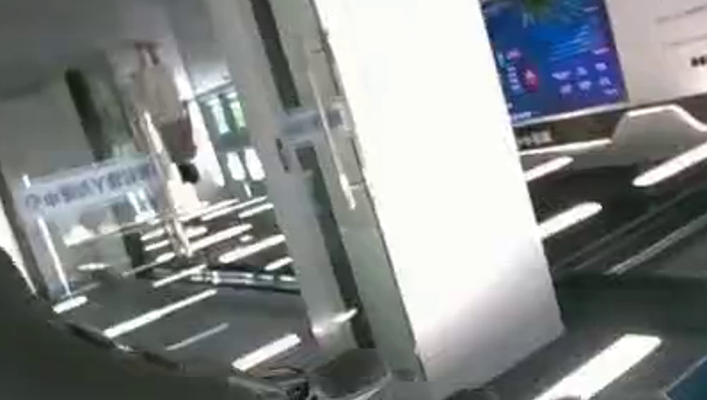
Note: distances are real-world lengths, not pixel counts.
The direct distance between point (x=349, y=57) and point (x=441, y=150) works out to 2.1 ft.
The straight-line distance between point (x=292, y=20) and point (x=325, y=20) is 0.9 ft.
The depth of point (x=292, y=20) is 11.9 ft.
The estimated depth of point (x=500, y=292) from the camera is 12.7 ft.
Seen from the camera, point (x=349, y=57) lies at a depth of 11.4 ft.
Point (x=354, y=200) is at a depth of 11.9 ft.
